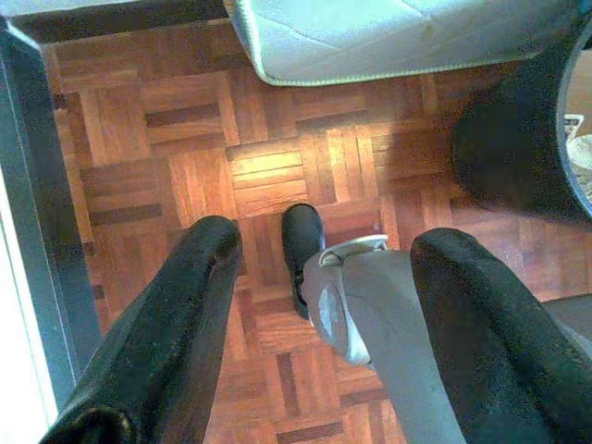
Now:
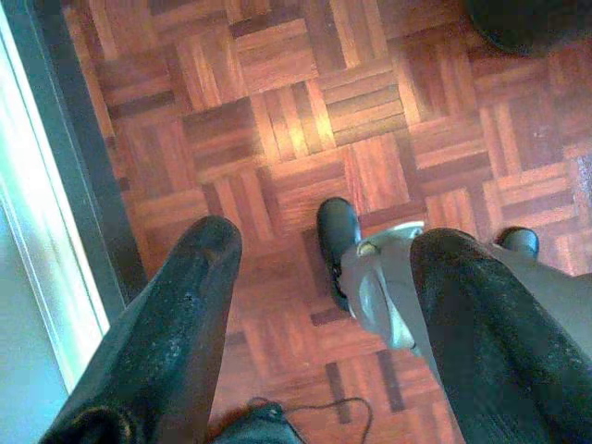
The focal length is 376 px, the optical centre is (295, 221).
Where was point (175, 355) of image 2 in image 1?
on the gripper
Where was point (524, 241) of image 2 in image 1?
hidden
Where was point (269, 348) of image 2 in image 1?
out of view
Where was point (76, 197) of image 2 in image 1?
[46, 321]
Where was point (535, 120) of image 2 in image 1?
hidden
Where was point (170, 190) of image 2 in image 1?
hidden
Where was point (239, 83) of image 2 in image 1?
[229, 205]
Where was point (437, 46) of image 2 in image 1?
[423, 193]
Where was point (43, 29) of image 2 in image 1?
[32, 141]
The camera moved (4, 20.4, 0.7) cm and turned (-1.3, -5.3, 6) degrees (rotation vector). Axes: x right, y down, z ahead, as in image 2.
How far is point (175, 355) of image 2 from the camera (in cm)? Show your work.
Same point in image 1: it moves with the camera, so can't triangulate
Depth ≈ 5.8 cm
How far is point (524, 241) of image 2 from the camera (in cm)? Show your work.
Same point in image 1: hidden, so can't triangulate
Depth ≈ 64.1 cm
